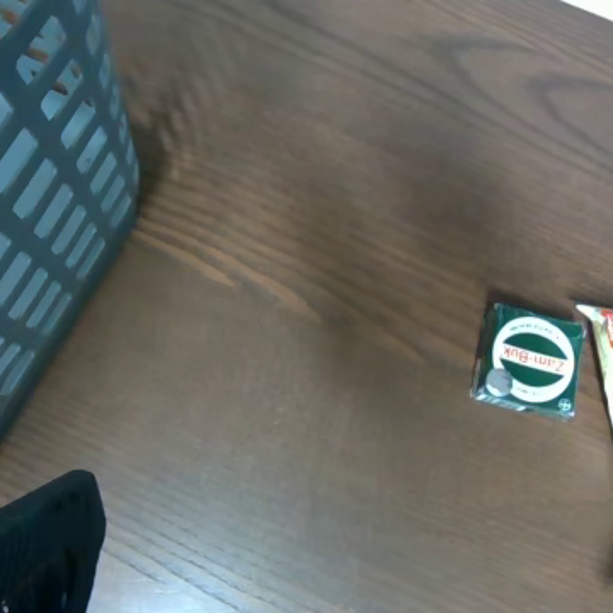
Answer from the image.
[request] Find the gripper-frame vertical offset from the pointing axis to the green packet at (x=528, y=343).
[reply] Down by 4.2 in.
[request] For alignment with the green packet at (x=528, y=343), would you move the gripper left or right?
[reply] Right.
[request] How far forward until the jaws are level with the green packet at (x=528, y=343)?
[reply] 9.5 in.
